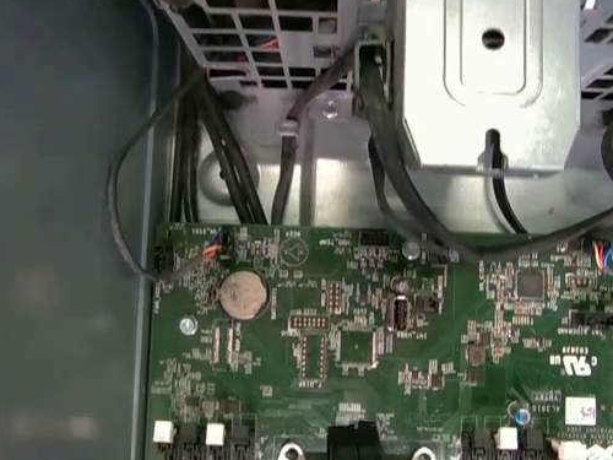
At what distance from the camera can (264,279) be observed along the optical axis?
8.05 inches

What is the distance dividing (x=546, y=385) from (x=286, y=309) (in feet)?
0.38

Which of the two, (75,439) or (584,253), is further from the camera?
(584,253)

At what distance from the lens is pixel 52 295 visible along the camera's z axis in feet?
0.47

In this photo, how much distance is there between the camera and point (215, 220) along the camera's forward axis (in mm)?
231

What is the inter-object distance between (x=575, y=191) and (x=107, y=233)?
202 mm

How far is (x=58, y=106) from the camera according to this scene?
14.4 centimetres

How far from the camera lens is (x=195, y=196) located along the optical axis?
231 millimetres

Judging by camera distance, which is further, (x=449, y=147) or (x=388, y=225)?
(x=388, y=225)

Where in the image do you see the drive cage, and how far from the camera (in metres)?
(488,58), 0.131 metres

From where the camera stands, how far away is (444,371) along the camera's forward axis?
202 mm

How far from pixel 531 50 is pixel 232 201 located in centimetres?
13.9

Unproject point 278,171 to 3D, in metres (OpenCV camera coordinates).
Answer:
(-0.013, -0.027, 0.230)

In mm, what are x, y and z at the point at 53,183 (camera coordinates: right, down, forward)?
(-73, -13, 142)

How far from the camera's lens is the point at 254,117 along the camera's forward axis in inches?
9.21

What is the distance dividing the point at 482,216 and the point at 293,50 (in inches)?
4.38

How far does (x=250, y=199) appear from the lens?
224 millimetres

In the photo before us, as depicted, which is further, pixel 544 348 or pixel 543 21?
pixel 544 348

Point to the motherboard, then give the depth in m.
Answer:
[427,353], 0.203 m
